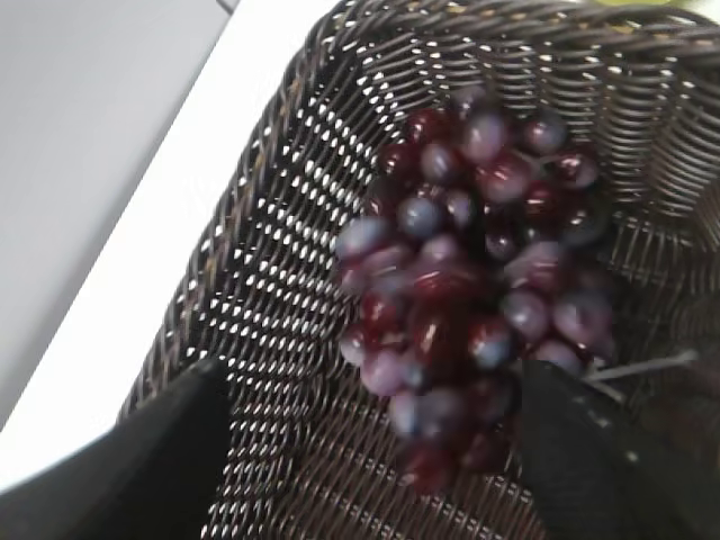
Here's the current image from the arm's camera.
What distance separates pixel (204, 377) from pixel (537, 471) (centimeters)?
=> They're about 6.7 cm apart.
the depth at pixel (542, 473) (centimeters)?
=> 10.5 cm, roughly.
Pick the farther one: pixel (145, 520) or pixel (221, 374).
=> That's pixel (221, 374).
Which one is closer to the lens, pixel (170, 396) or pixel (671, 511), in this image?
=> That would be pixel (671, 511).
